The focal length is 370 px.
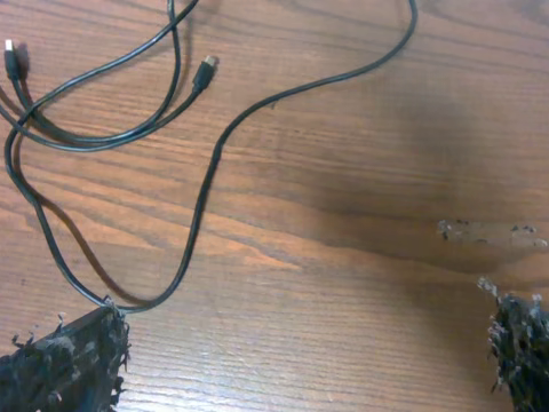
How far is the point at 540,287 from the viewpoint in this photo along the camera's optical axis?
25.3 centimetres

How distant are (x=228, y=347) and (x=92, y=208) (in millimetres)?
145

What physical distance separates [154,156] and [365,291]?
7.53 inches

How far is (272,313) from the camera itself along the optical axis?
25.9 cm

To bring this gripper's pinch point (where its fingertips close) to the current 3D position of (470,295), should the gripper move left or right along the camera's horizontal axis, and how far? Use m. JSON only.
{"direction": "right", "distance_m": 0.133}

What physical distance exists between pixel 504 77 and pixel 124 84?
0.327m

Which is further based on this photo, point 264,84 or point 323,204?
point 264,84

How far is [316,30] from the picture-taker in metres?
0.330

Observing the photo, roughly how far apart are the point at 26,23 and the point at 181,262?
10.50 inches

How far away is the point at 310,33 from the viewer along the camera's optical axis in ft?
1.078

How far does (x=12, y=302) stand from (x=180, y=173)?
0.146 meters

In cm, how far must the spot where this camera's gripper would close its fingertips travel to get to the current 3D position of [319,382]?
17.2

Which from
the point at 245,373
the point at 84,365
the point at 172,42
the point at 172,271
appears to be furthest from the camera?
the point at 172,42

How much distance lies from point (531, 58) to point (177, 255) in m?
0.343

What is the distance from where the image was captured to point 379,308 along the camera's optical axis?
0.838 ft

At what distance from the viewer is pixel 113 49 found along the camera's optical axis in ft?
1.090

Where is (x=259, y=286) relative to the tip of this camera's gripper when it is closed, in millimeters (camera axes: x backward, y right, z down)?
(-170, -17, 23)

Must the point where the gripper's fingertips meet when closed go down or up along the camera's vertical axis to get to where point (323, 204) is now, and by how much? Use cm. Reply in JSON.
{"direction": "up", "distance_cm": 3.6}

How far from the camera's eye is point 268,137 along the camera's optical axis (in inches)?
11.78

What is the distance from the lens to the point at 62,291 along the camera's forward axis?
27.1cm

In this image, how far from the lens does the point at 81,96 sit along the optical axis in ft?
1.046

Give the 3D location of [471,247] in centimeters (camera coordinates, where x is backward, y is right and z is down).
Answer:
(-26.5, 14.6, 3.1)

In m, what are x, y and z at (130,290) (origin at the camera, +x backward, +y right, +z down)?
(-0.268, -0.101, 0.059)

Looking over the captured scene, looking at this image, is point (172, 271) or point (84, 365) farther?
point (172, 271)

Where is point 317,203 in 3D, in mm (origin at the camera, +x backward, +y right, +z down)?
(-281, 33, -2)

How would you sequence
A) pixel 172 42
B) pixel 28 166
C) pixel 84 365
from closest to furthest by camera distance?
pixel 84 365
pixel 28 166
pixel 172 42
